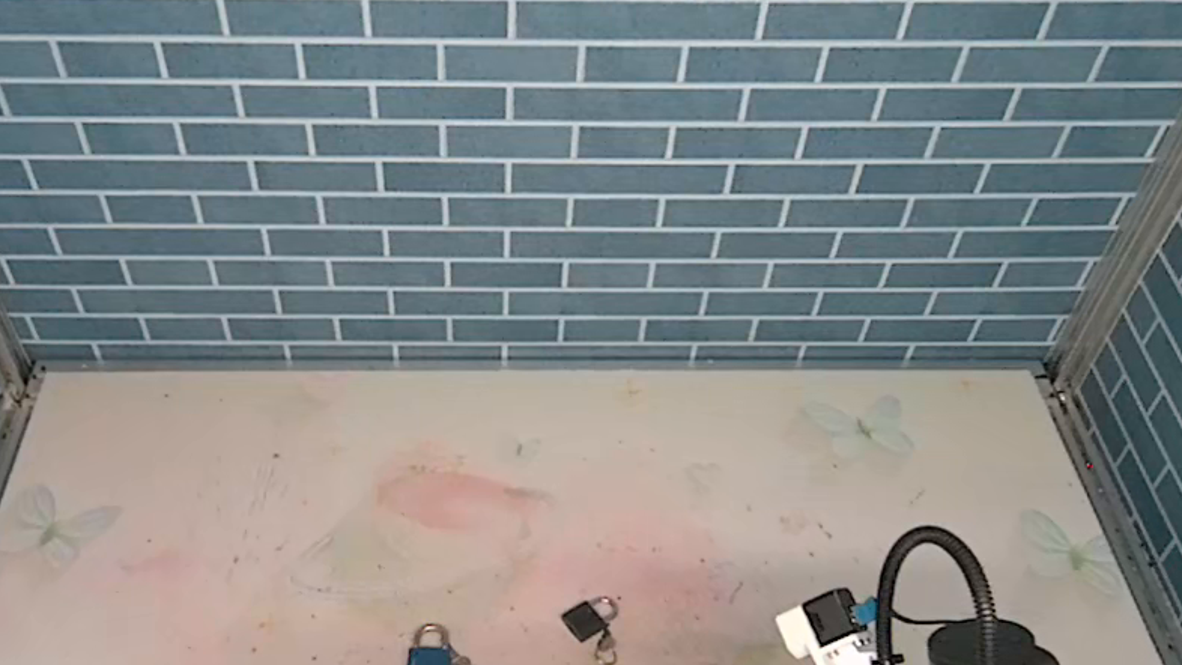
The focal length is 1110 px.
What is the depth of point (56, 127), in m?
1.03
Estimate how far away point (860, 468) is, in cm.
116.0
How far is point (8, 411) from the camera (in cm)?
126.1
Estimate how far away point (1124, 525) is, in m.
1.17
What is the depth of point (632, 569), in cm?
107.7
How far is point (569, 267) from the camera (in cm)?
117.0
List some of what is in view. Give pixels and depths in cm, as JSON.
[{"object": "black padlock", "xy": [585, 620], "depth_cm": 102.6}, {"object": "blue padlock", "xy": [427, 662], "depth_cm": 99.3}]
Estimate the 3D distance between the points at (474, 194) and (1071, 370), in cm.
71.2
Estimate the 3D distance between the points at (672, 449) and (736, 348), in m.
0.17
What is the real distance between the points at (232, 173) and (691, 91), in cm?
44.4
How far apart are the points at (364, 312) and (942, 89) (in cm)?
61.4
